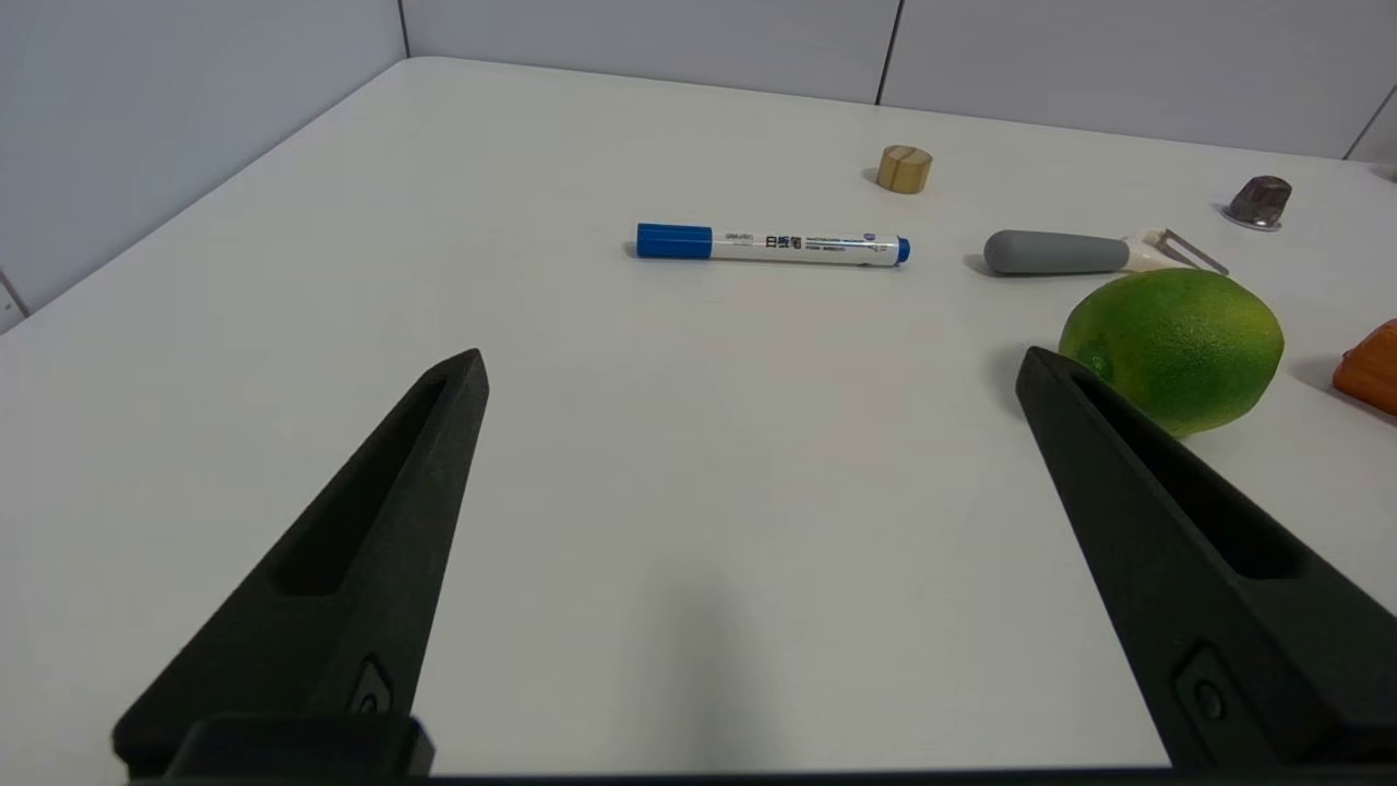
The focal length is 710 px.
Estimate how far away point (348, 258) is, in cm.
34.0
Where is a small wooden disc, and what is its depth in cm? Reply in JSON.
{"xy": [904, 167], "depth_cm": 44.7}
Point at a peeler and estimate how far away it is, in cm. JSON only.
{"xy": [1021, 252], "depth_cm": 37.0}
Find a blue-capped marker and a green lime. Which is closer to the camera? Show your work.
Blue-capped marker: at (671, 241), depth ≈ 35.6 cm
Green lime: at (1171, 331), depth ≈ 24.8 cm
Compare the depths: 24.8 < 35.6
Closer to the camera: green lime
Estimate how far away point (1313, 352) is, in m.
0.35
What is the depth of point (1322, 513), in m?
0.26
